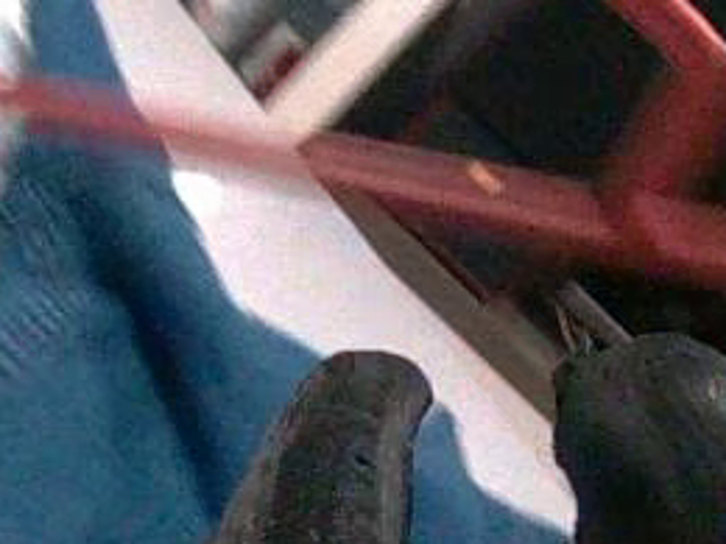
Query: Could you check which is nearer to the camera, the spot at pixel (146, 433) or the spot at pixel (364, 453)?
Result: The spot at pixel (364, 453) is nearer the lens.
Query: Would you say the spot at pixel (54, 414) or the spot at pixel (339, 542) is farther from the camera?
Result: That would be the spot at pixel (54, 414).
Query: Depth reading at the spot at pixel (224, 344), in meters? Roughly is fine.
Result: Maybe 0.33 metres.
